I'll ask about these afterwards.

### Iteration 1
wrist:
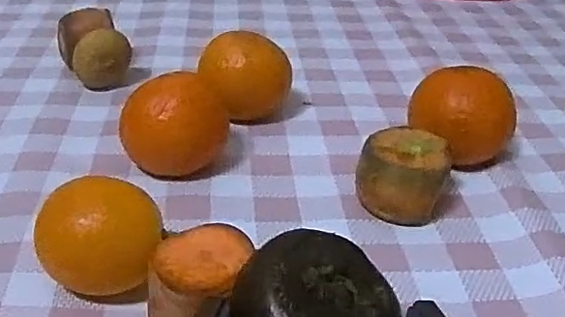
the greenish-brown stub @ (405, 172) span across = 3 cm

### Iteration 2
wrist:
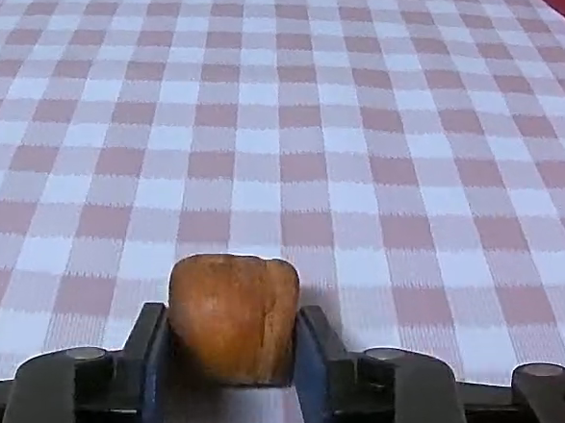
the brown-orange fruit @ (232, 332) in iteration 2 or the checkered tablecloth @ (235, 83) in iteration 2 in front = the brown-orange fruit
